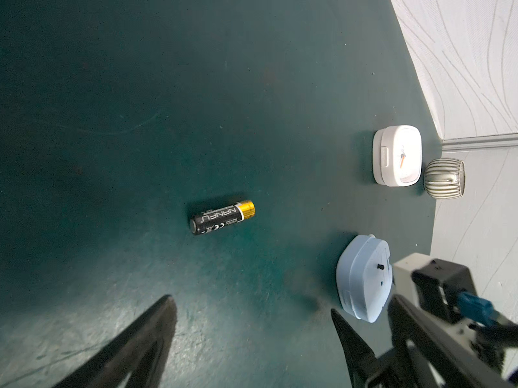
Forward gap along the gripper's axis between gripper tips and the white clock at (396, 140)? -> Along the tool axis, the white clock at (396, 140) sits beyond the tool tip by 25.6 centimeters.
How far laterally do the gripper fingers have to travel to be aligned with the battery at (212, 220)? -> The left/right gap between the gripper fingers and the battery at (212, 220) measures 4.9 centimeters left.
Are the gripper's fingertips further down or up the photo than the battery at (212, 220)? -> The gripper's fingertips are further down in the photo.
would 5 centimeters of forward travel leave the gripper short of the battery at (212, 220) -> Yes.
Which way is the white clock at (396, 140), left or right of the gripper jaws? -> To reach the white clock at (396, 140), the hand has to go right.
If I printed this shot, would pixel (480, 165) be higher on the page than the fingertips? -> Yes.
